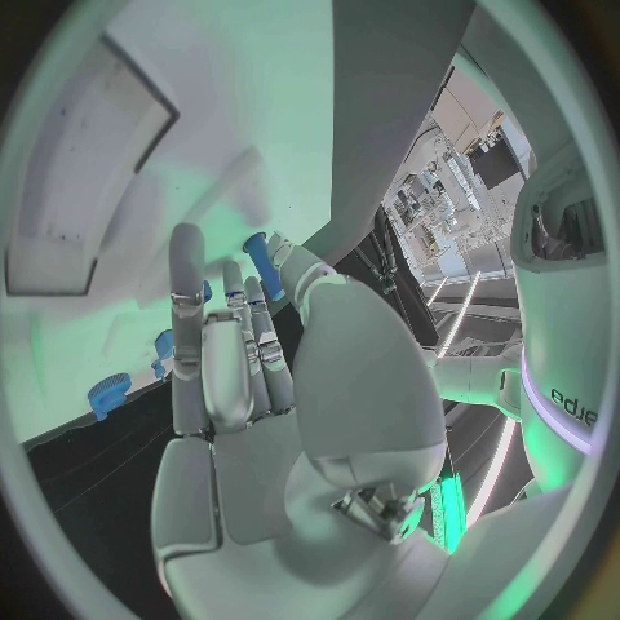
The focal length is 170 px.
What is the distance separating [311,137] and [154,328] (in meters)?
0.175

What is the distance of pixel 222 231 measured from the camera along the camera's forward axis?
0.101 meters

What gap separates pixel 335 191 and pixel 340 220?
9.3 cm

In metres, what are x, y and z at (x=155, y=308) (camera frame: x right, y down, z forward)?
(-0.115, -0.001, 0.106)

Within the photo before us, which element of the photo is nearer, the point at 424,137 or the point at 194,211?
the point at 194,211

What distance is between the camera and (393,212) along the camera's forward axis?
3050mm

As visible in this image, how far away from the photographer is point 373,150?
0.135 meters

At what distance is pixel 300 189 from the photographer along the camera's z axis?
124 mm

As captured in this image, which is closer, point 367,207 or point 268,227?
point 268,227

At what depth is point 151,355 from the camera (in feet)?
0.507

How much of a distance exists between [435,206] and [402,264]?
208.0cm

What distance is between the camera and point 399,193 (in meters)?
2.767

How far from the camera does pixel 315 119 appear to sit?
0.245 feet

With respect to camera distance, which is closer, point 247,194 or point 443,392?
point 247,194

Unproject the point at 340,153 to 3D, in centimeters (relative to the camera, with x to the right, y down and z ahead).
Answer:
(2.8, -9.8, 11.4)

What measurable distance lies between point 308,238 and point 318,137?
0.141 m

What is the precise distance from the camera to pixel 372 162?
0.155 meters
